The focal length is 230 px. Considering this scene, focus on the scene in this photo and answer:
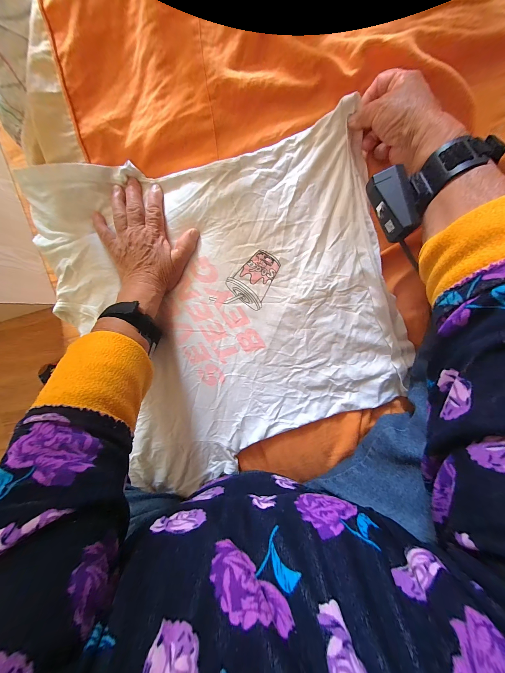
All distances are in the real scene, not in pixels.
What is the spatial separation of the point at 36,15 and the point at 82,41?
0.05 m

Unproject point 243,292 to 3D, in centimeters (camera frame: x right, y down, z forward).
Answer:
(-1.3, -6.5, 33.2)

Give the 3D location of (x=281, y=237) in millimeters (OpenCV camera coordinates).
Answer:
(42, -142, 327)

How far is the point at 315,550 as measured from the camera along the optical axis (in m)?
0.17

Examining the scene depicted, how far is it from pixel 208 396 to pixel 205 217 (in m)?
0.26

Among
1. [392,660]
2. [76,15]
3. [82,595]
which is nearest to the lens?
[392,660]

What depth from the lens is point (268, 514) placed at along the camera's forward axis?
0.20m

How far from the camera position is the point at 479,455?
0.13 meters

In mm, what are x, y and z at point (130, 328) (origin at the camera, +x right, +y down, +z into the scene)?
(-143, -9, 266)

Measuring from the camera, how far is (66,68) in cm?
27.1

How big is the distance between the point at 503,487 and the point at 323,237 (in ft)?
1.00

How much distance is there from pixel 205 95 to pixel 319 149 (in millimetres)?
159

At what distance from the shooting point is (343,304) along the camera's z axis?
0.33 metres

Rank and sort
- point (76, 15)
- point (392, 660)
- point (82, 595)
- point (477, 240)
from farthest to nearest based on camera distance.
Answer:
point (76, 15)
point (477, 240)
point (82, 595)
point (392, 660)

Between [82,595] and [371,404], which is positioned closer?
[82,595]

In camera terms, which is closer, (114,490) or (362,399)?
(114,490)

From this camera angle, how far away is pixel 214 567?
157 mm

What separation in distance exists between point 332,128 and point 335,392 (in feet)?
1.21

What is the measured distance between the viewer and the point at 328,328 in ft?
1.11

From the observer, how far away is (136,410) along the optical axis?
0.807ft

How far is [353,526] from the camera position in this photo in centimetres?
18.6

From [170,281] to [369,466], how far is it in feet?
1.25

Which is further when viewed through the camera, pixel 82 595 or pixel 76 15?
pixel 76 15
